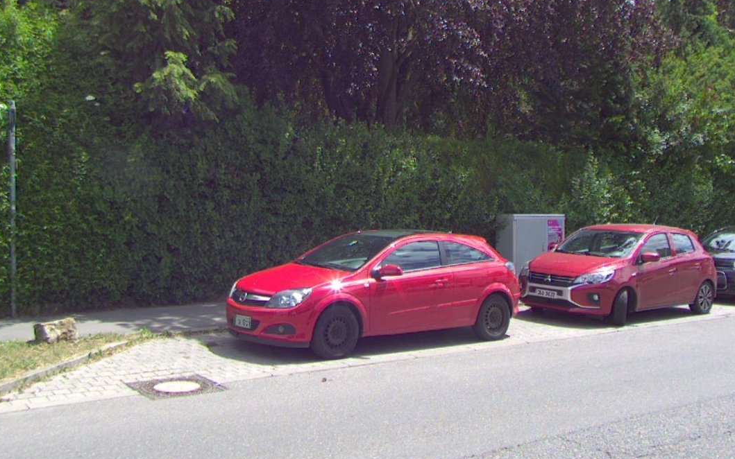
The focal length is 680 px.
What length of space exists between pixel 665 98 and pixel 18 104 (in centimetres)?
1731

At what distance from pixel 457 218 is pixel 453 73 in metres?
3.39

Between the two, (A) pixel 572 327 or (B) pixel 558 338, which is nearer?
(B) pixel 558 338

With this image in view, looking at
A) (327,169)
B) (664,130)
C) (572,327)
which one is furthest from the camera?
(664,130)

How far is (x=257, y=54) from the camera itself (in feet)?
39.9

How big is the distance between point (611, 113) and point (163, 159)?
12776 millimetres

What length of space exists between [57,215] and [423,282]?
5.51 m

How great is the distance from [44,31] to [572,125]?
1399 centimetres

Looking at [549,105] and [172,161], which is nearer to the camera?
[172,161]

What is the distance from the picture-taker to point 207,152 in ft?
37.6

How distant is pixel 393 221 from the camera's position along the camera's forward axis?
1405 centimetres

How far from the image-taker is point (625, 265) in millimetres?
11488

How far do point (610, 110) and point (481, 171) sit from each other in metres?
5.30

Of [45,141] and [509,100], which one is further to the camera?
[509,100]

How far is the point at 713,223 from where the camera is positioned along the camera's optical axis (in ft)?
70.6

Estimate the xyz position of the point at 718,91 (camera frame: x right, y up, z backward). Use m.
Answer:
(9.57, 3.72, -20.51)

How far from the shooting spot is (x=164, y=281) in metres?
11.0

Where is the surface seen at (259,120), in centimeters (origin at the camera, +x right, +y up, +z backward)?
(-197, 191, -1225)

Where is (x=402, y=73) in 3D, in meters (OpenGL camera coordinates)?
(0.86, 3.97, -18.29)

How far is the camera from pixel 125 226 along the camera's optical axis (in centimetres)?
1044

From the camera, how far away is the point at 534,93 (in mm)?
20920

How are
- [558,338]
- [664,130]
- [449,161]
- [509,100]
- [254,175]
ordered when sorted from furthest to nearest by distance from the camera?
[509,100] → [664,130] → [449,161] → [254,175] → [558,338]

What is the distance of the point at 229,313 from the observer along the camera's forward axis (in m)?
7.92
